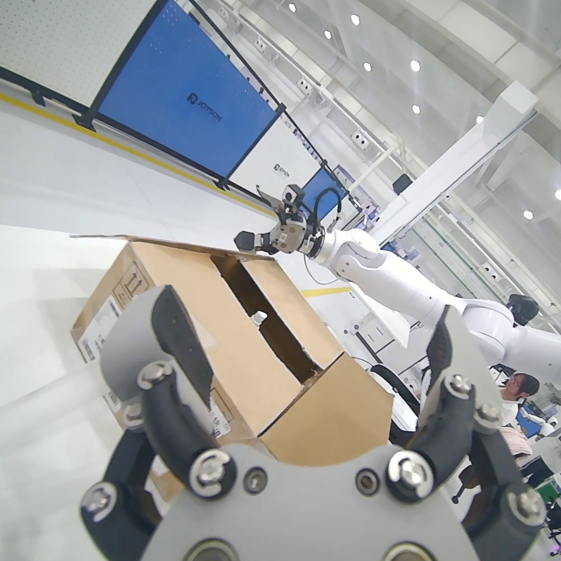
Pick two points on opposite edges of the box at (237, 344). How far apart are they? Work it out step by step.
Physical size ≈ 40.3 cm
Edge pixels: (111, 267), (387, 437)
Size in pixels = √((387 − 111)² + (437 − 267)²) = 324 px
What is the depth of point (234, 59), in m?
2.139
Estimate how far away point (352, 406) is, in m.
0.368
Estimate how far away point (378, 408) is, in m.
0.410
